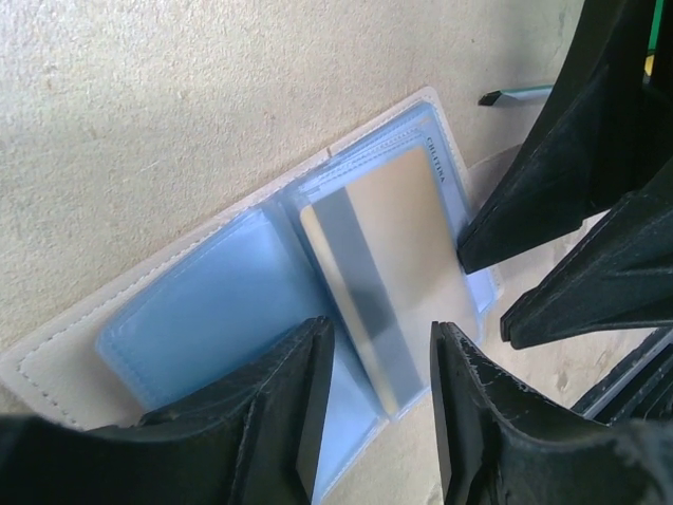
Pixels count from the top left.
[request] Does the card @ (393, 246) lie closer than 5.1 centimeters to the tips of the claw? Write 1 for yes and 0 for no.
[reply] 1
